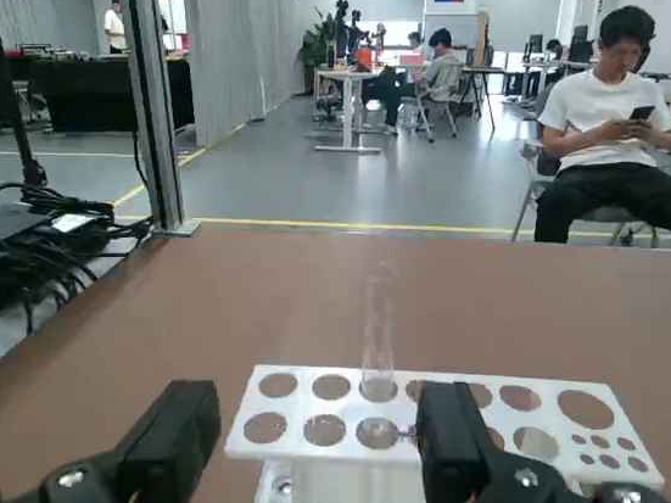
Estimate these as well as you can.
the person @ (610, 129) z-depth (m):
1.79
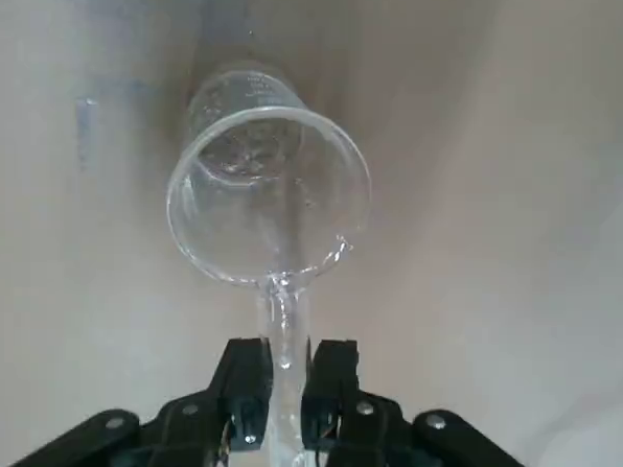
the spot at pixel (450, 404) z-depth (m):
0.43
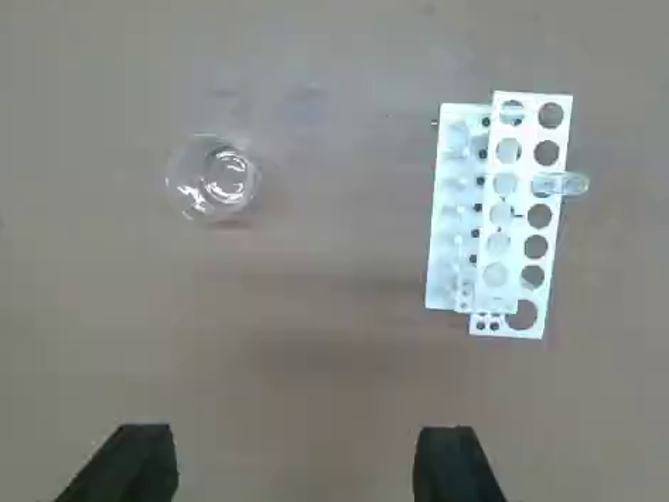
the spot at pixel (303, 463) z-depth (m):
0.63
